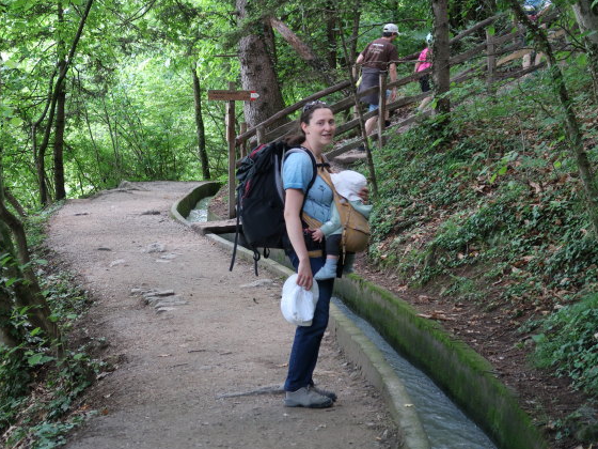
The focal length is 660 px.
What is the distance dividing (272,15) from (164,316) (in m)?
9.23

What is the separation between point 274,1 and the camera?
13447mm

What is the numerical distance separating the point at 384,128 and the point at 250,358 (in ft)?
29.7

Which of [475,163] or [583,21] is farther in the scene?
[475,163]

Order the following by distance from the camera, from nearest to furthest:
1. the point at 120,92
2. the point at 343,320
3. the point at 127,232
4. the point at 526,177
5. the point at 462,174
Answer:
the point at 343,320
the point at 526,177
the point at 462,174
the point at 127,232
the point at 120,92

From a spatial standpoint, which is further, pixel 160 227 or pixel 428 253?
pixel 160 227

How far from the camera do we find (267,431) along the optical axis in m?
4.41

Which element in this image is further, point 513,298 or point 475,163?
point 475,163

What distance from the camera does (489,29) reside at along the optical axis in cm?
744

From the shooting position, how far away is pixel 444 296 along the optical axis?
24.9ft

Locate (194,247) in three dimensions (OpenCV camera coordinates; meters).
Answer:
(-1.94, 0.43, 12.29)

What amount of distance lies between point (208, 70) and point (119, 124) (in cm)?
502

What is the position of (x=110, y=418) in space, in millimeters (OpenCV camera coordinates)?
(-1372, 1410, 4805)

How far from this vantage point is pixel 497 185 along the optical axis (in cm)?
911

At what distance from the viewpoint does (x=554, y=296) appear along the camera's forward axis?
6201 mm

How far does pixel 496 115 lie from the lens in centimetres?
1056

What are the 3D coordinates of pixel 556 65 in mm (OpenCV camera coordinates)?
(2337, -1438, 5962)

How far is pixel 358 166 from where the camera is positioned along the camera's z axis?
13929 mm

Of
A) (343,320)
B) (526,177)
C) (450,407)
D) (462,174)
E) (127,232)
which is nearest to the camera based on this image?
(450,407)

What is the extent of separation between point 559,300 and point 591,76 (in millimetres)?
2221

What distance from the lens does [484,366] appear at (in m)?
5.45

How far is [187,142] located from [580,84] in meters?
23.9

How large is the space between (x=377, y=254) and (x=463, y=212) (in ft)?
4.80
